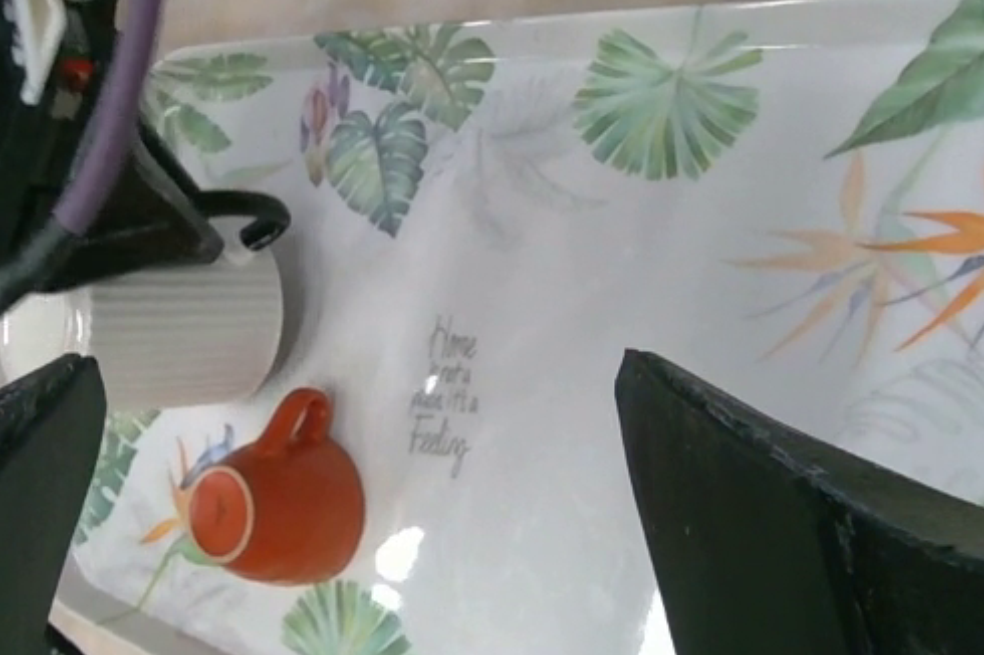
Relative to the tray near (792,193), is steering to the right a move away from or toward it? toward
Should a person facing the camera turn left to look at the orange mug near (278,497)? no
